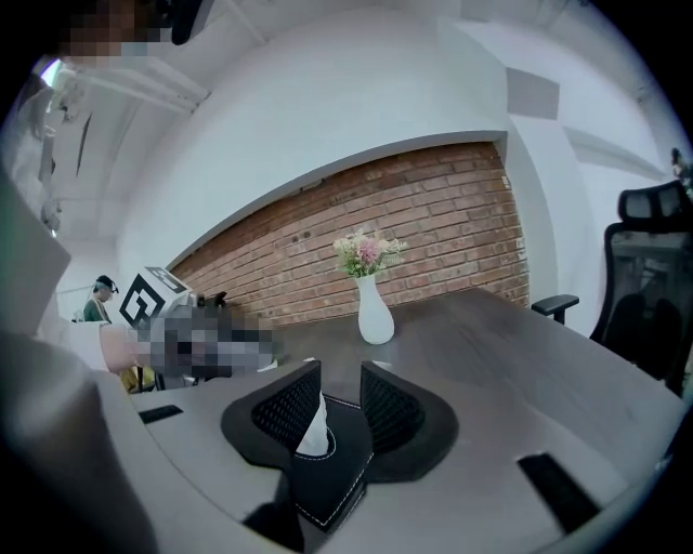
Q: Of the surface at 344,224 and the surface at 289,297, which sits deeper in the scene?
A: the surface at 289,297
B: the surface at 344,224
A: A
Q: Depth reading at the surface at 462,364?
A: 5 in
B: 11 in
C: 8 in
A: B
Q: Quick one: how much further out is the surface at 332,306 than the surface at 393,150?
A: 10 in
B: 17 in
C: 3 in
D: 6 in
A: A
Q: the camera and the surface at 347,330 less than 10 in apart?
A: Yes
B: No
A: B
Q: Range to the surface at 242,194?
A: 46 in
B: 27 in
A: B
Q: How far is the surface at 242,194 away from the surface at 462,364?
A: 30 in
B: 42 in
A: B
